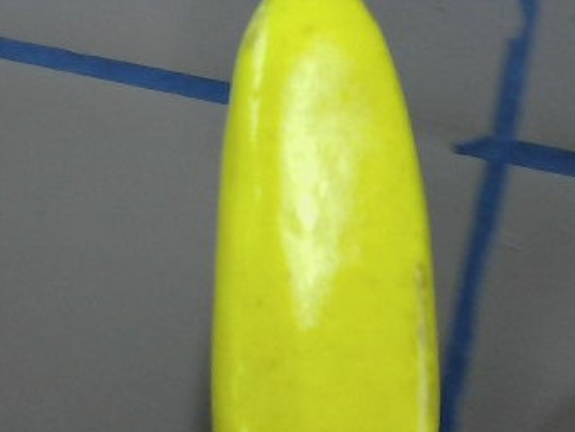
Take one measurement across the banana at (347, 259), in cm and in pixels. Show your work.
Physical size ~ 4.1 cm
Edges: (216, 259), (430, 259)
Apparent size = 430 - 216 = 214 px
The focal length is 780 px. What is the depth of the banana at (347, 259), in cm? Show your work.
Depth = focal length * physical size / apparent size = 780 * 4.1 / 214 = 14.9 cm
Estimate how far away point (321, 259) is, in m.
0.14
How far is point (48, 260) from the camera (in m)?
0.36
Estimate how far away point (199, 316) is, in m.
0.34
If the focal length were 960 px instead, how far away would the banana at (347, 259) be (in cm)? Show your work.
Depth = focal length * physical size / apparent size = 960 * 4.1 / 214 = 18.4 cm
